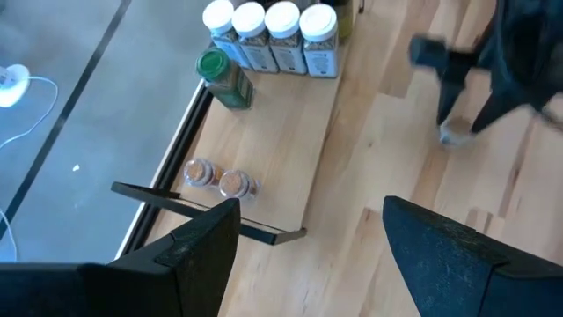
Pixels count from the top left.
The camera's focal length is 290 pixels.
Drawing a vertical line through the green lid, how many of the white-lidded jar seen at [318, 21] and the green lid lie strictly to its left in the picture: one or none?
none

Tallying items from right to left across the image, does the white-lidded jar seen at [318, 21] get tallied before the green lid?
yes

